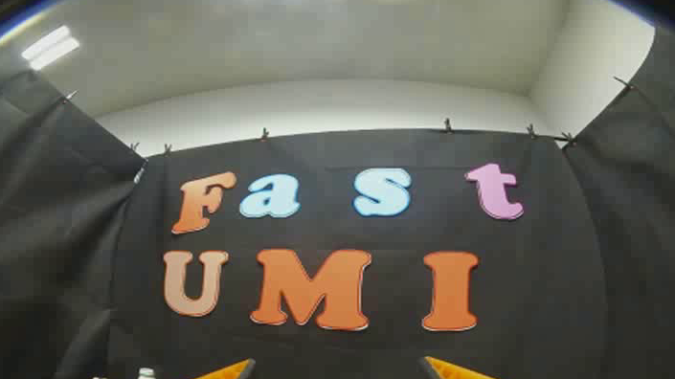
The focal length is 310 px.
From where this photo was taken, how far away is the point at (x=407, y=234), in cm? ~89.5 centimetres.
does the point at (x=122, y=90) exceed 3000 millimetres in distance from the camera No.
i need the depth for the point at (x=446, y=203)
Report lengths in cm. ~93.0 centimetres.
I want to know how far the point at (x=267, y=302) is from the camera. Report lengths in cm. ~84.8 centimetres.
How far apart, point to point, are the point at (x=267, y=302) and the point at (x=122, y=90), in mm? ~2179 millimetres.
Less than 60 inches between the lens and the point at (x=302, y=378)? Yes.
